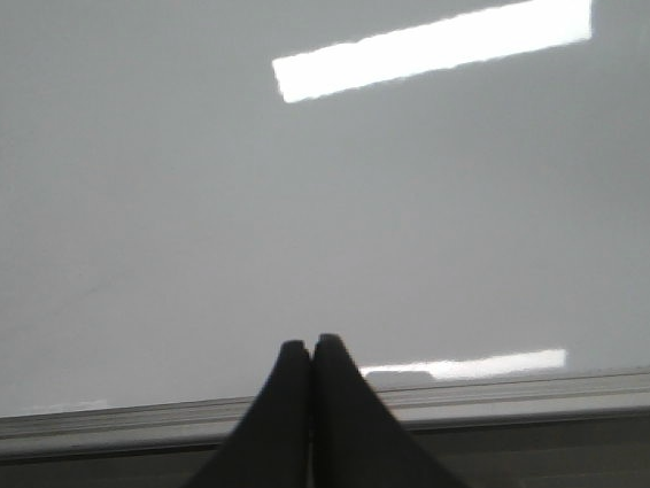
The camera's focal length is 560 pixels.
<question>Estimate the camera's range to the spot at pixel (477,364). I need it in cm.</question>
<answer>27.8 cm</answer>
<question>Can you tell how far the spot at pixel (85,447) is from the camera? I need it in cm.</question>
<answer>29.3 cm</answer>
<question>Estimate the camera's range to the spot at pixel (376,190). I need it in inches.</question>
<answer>12.0 in</answer>
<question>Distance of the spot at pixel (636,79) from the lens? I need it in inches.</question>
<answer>11.7 in</answer>
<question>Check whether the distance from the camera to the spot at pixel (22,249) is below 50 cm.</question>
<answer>Yes</answer>
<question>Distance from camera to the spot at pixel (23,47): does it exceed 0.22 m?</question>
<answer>Yes</answer>
